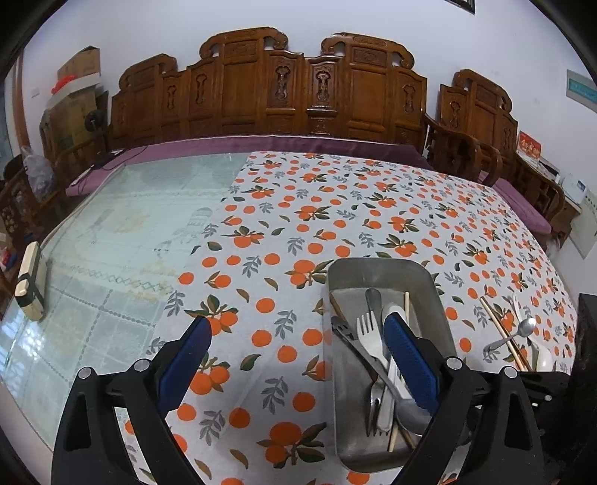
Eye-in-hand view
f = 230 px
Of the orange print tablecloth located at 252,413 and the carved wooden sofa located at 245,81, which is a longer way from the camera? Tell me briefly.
Probably the carved wooden sofa.

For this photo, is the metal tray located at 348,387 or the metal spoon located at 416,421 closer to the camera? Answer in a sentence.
I'd say the metal spoon.

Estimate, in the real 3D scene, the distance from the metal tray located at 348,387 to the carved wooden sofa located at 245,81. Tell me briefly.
About 1.382 m apart.

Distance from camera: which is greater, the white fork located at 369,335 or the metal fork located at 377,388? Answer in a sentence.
The white fork is further.

